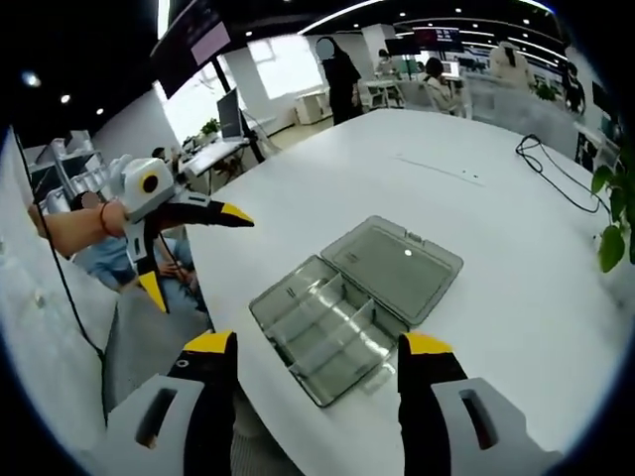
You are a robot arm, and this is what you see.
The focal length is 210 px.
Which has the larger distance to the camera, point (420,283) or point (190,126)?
Point (190,126)

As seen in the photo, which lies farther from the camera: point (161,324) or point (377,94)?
Point (377,94)

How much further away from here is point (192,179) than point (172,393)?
214.6 centimetres

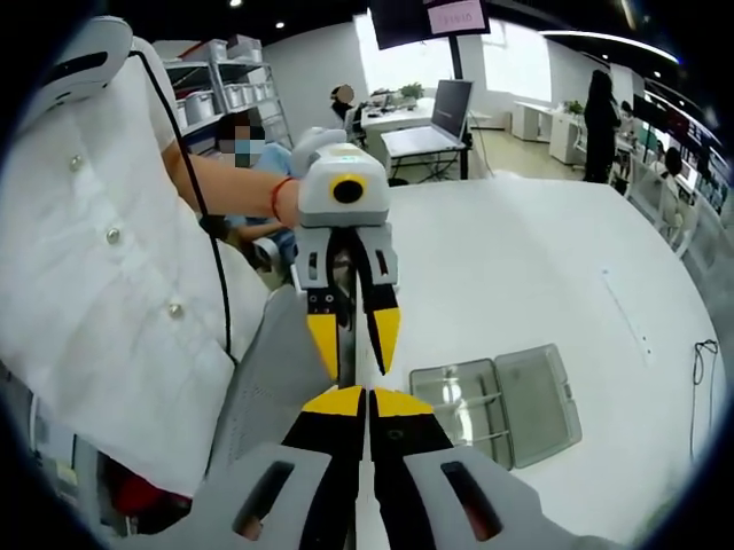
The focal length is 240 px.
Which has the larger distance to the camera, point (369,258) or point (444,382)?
Point (444,382)

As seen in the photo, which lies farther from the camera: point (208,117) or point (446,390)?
Point (208,117)

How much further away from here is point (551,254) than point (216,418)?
26.6 centimetres

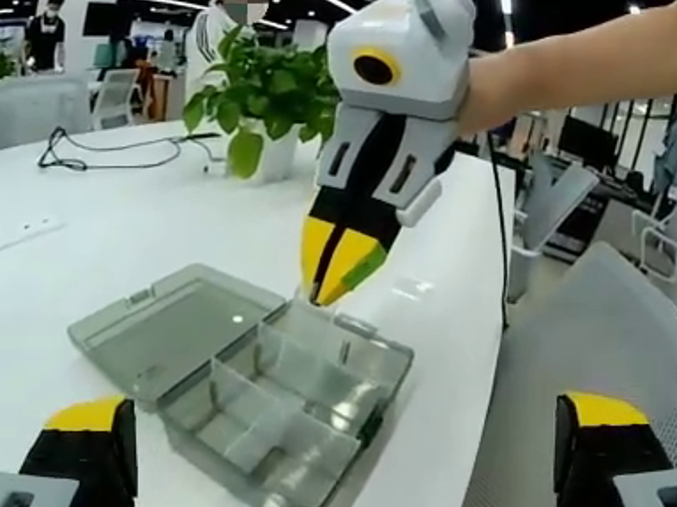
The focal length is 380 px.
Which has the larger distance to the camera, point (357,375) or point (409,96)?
Point (357,375)

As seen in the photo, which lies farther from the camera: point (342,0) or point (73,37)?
Point (342,0)

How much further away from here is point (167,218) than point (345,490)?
30.4 centimetres

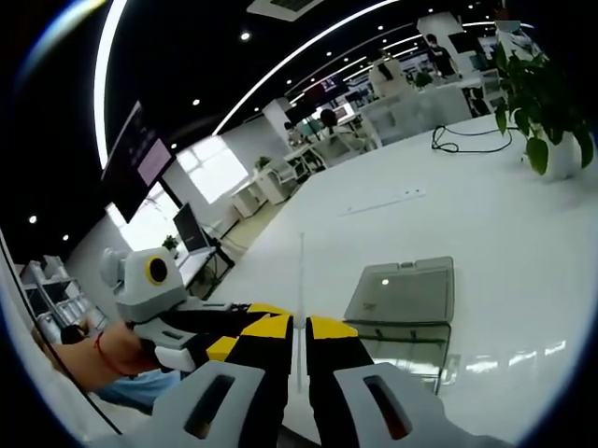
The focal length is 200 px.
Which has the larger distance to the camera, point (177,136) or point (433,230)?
Point (177,136)

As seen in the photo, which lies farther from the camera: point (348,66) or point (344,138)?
Point (348,66)

